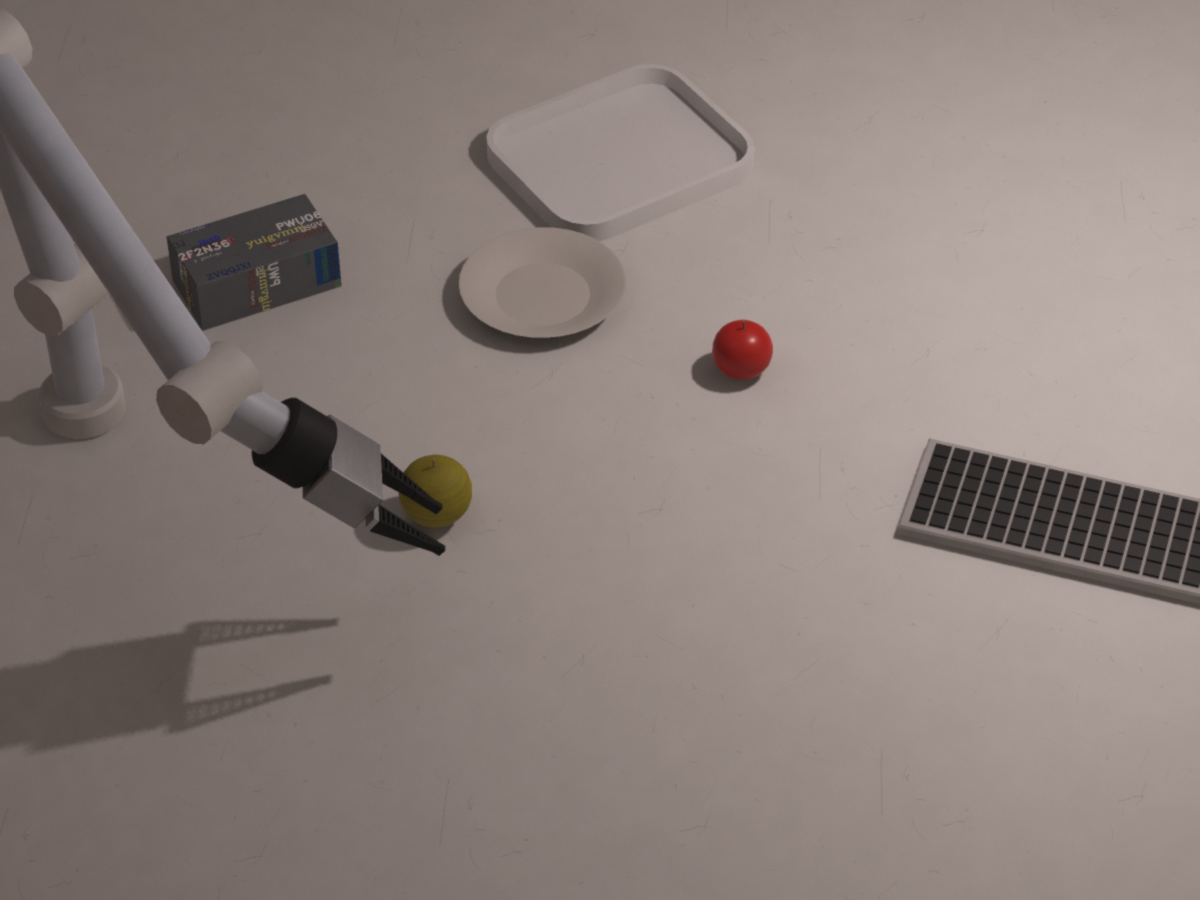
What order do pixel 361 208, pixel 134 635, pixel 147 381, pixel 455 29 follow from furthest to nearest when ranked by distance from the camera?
pixel 455 29 > pixel 361 208 > pixel 147 381 > pixel 134 635

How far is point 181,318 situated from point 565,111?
84.6 centimetres

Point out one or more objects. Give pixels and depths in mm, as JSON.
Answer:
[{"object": "plate", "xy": [542, 282], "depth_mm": 3023}, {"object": "keyboard", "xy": [1056, 519], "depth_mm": 2754}]

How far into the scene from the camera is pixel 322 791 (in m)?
2.54

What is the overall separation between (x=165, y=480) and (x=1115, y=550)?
36.80 inches

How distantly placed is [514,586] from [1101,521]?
1.885 ft

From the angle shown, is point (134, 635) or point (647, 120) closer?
point (134, 635)

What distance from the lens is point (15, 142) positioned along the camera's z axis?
8.413 ft

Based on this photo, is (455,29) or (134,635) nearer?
(134,635)

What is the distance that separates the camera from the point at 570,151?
10.445 ft

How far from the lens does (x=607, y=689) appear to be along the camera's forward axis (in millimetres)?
2622

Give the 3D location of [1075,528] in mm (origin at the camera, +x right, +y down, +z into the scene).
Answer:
(461, 76, 2746)

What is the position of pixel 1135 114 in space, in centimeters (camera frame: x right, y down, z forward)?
(61.2, -38.3, 323.6)

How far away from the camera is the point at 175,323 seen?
98.26 inches

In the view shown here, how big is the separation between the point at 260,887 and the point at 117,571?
412 mm

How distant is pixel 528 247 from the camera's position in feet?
10.01

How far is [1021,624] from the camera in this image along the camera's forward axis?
8.789ft

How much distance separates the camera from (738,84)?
327.7 cm
